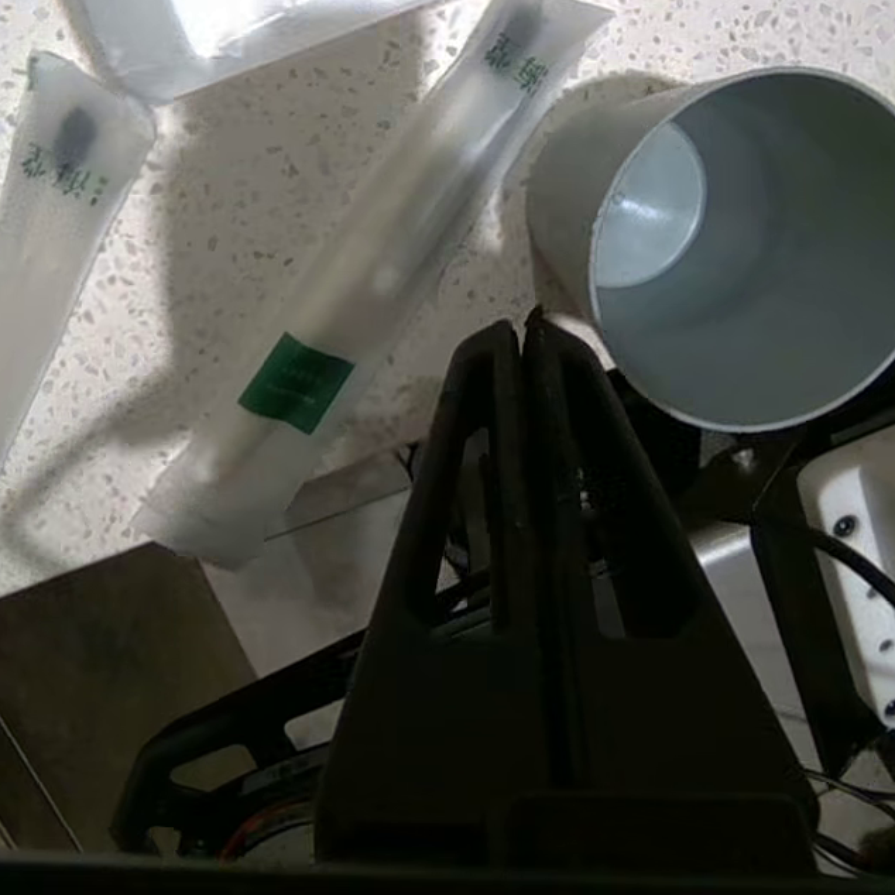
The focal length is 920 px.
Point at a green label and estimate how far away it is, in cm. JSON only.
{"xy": [297, 384], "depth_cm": 29.3}
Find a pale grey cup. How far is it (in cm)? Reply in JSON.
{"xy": [736, 194], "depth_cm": 27.5}
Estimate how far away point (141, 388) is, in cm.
29.8
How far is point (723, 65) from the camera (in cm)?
28.5
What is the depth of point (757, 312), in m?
0.245
